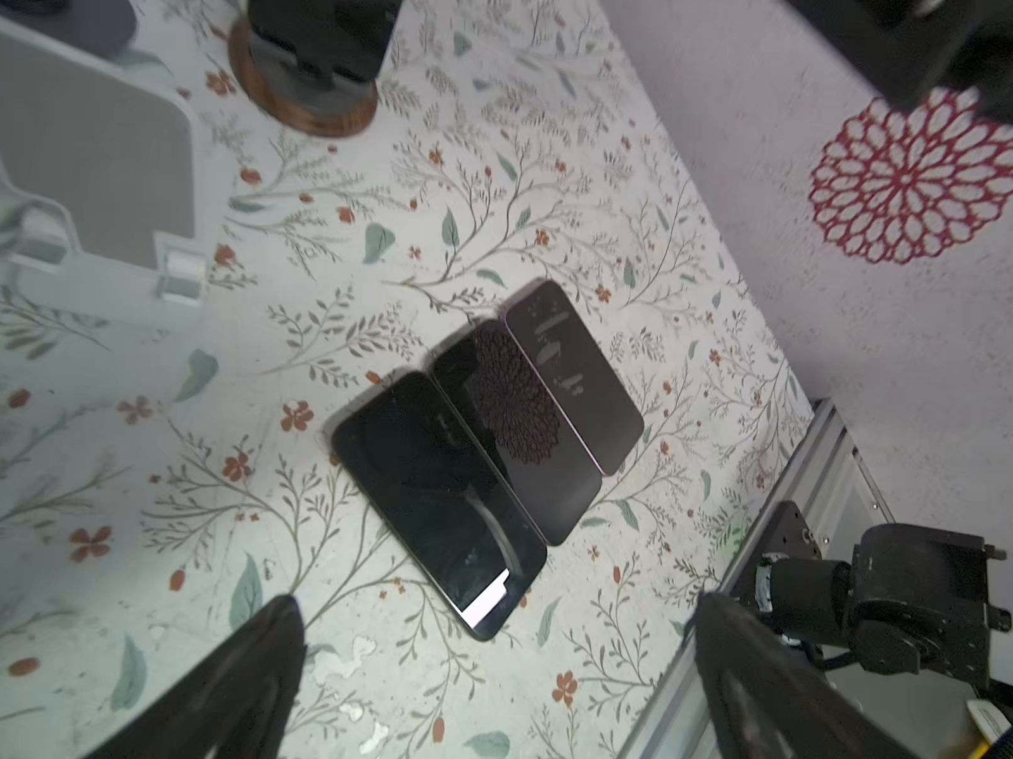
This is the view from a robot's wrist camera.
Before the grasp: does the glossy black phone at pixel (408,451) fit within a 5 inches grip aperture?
Yep.
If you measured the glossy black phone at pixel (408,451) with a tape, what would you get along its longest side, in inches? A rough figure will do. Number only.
6
